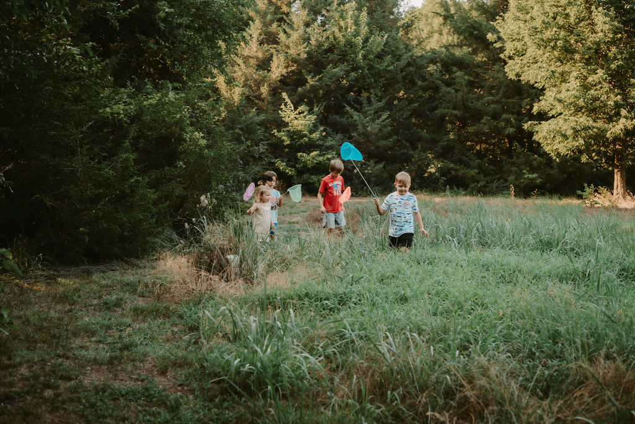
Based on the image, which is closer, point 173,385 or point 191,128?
point 173,385

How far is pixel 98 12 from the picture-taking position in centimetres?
809

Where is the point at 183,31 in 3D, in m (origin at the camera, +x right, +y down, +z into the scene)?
(-2.70, -3.63, 9.39)

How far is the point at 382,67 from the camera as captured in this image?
62.8 ft

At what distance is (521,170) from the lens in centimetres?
1916

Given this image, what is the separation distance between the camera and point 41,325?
4.15m

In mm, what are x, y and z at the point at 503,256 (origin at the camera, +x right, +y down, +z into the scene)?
(2300, 557, 5793)

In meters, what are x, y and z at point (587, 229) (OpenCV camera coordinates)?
(3.96, 0.26, 6.86)

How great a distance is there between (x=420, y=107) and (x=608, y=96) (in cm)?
883

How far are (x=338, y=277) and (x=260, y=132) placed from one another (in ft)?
42.6

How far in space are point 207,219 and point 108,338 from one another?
178 inches

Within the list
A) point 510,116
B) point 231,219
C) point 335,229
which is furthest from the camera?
point 510,116

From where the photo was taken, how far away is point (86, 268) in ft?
20.8

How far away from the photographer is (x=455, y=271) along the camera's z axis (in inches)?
199

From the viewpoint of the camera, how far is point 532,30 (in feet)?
47.6

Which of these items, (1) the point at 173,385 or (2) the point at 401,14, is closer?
(1) the point at 173,385

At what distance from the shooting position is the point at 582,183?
63.2 feet

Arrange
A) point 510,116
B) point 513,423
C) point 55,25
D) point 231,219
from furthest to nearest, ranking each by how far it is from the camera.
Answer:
point 510,116 > point 231,219 > point 55,25 > point 513,423

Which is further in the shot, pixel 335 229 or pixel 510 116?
pixel 510 116

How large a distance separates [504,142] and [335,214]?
1587cm

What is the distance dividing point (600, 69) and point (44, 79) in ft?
46.4

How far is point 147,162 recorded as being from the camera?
812cm

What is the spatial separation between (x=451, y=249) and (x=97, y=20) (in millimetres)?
7850
